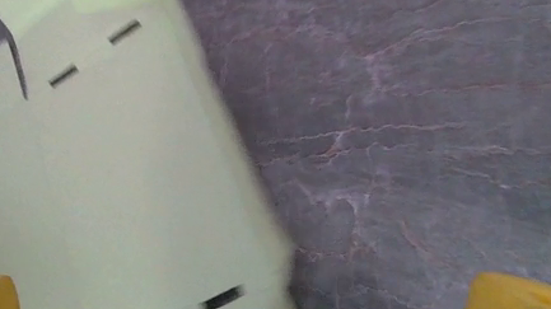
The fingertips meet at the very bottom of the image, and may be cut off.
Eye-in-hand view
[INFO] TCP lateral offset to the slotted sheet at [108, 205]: Left 6.3 cm.
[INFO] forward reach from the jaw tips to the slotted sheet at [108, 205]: 12.7 cm.
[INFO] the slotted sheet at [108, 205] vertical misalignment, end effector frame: Down 7.4 cm.
